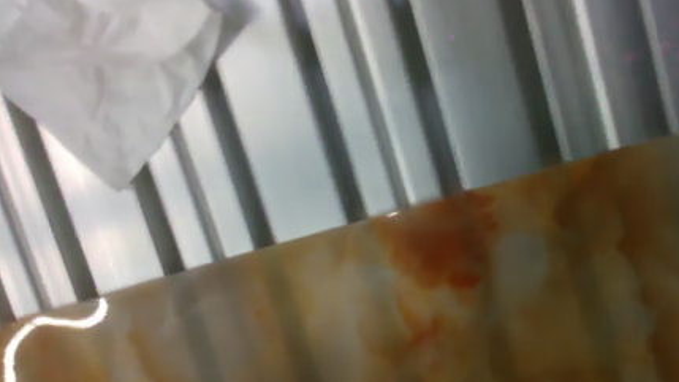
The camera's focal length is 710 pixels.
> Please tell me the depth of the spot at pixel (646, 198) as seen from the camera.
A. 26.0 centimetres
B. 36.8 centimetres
A
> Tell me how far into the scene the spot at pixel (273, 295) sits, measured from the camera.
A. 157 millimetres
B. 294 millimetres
B
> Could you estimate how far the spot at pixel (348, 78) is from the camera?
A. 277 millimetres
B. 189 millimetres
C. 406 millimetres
A
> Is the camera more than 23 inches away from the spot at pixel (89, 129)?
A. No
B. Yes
A
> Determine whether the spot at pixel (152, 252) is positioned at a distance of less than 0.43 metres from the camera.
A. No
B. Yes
B
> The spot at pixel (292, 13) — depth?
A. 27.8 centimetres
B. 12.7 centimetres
A
